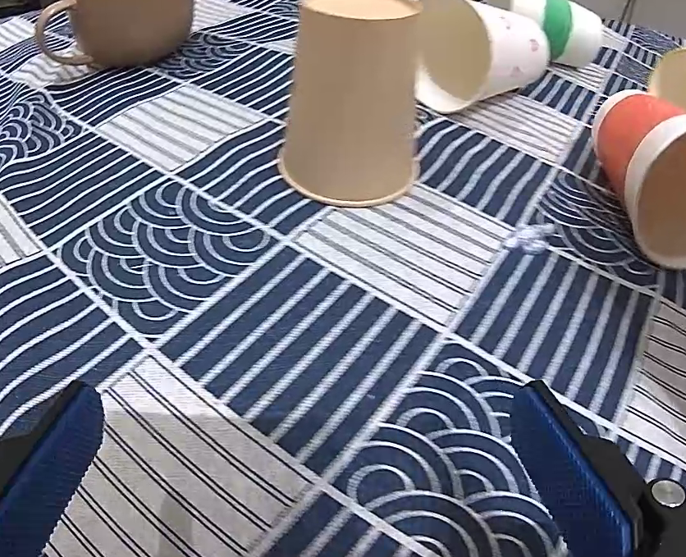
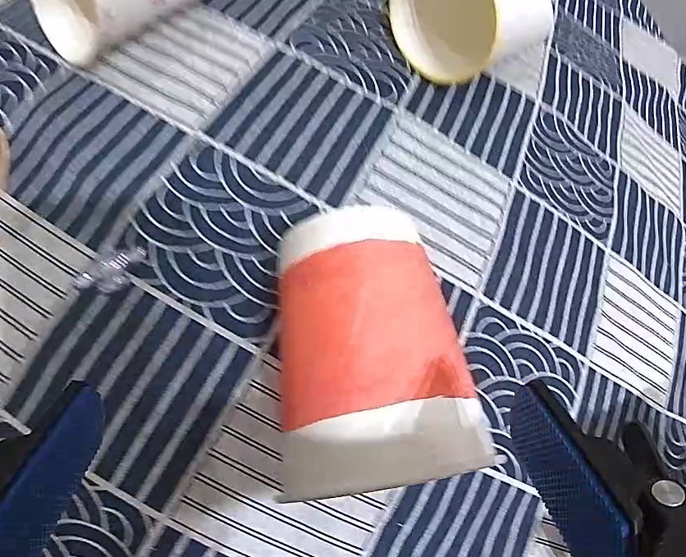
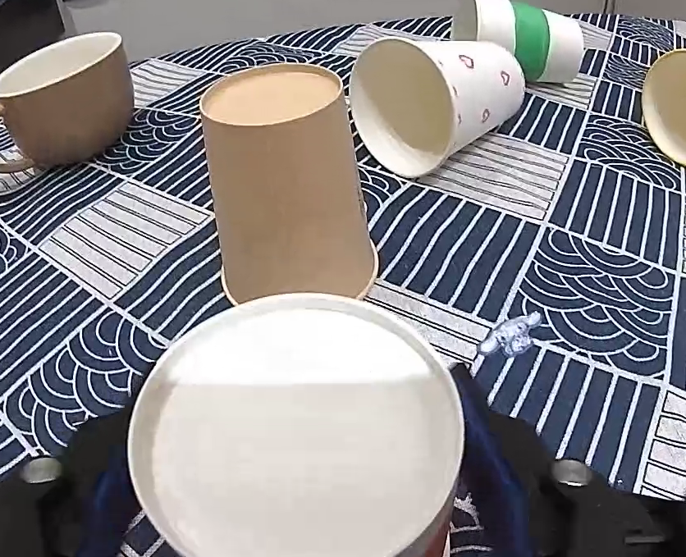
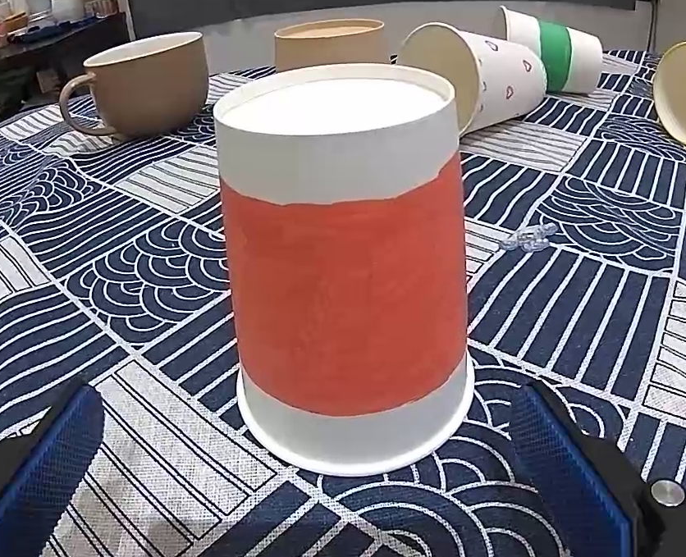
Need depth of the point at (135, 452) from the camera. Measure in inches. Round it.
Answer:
5 inches
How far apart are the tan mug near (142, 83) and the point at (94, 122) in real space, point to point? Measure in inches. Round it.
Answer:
5 inches
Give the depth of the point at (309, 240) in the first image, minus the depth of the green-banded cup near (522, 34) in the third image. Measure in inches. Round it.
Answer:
-4 inches
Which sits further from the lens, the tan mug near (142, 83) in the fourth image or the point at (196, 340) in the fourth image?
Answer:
the tan mug near (142, 83) in the fourth image
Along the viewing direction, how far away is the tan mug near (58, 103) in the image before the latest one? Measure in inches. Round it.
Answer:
10 inches
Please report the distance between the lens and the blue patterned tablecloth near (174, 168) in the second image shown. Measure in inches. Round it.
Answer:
8 inches
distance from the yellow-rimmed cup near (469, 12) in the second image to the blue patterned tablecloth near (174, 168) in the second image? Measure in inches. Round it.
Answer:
7 inches
